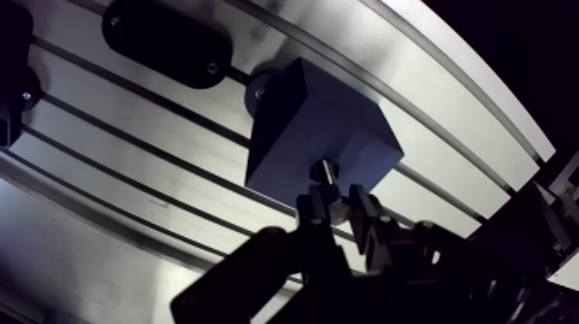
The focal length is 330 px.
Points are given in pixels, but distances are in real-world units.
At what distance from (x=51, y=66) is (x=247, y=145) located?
192 mm

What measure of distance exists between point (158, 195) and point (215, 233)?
7.4 cm

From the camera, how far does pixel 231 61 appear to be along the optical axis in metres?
0.233

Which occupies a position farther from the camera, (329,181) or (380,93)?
(380,93)

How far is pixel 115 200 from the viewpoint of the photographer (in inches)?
12.65

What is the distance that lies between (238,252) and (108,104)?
0.205m

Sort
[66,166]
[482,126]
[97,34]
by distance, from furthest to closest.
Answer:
[66,166] > [482,126] > [97,34]

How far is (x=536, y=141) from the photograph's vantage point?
26.9 centimetres

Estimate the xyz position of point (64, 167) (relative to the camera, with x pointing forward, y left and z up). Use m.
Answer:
(0.295, 0.223, -0.002)

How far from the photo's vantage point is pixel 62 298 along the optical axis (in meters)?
0.449

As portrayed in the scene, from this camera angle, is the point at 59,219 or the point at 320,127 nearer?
the point at 320,127

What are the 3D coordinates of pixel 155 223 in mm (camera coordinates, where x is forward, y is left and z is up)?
(340, 132, -63)

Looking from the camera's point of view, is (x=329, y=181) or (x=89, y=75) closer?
(x=329, y=181)

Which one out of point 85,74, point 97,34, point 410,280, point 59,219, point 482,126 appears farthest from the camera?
point 59,219

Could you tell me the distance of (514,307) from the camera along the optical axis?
8.7 centimetres

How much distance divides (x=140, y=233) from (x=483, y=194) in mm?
390

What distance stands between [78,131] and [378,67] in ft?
0.880

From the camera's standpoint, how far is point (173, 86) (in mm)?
245

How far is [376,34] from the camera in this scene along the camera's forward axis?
0.218 meters

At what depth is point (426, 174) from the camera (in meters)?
0.295

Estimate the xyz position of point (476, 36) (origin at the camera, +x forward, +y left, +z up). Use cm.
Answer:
(21.5, -15.9, 10.3)

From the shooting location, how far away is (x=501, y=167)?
28.9 centimetres

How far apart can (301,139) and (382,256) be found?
93 mm
